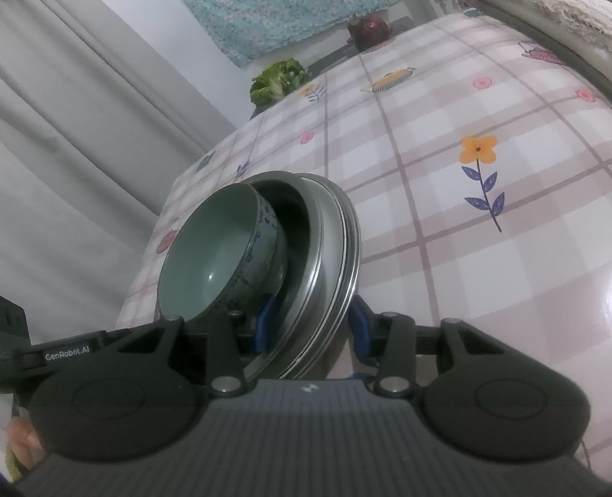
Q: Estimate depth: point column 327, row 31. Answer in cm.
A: 165.9 centimeters
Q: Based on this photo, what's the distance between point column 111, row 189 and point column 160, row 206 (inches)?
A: 12.9 inches
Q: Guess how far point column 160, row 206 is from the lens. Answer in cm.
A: 146.3 centimeters
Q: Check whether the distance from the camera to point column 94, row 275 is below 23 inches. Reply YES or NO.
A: NO
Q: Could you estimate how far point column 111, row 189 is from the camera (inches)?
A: 46.6 inches
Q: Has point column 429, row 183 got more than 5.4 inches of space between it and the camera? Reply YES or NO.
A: YES
